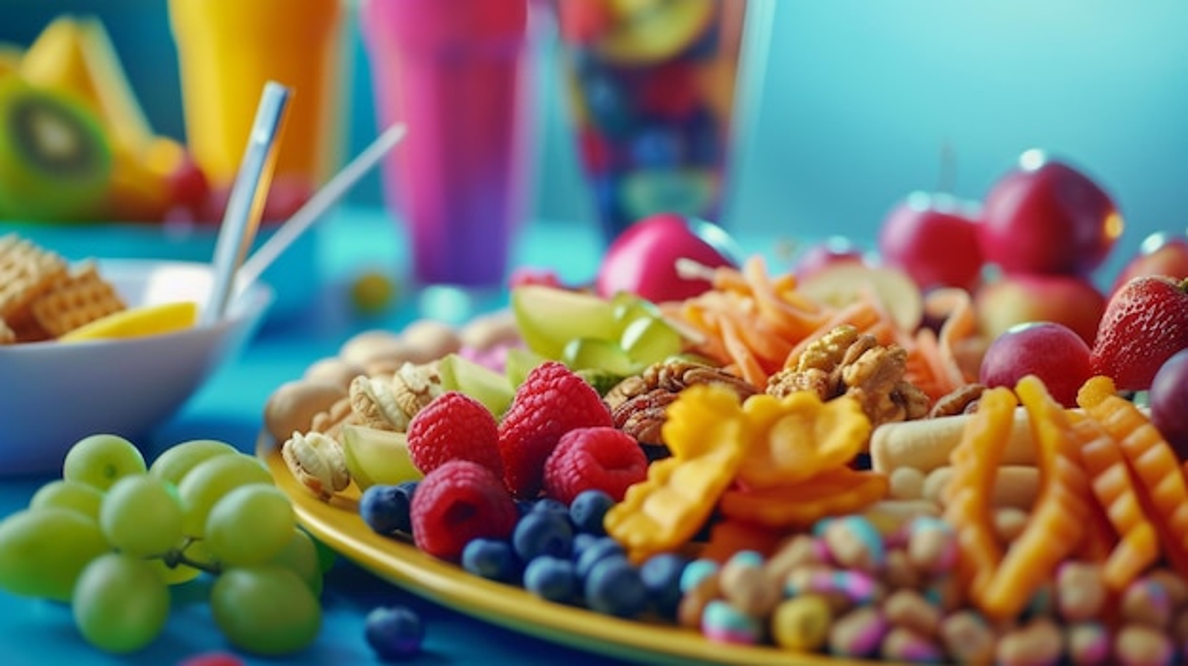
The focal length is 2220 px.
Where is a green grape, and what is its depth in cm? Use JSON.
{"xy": [264, 610], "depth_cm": 43.3}
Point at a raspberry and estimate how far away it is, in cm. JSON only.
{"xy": [545, 422], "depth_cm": 48.7}
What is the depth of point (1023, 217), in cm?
67.2
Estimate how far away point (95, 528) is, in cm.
44.8
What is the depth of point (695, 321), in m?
0.582
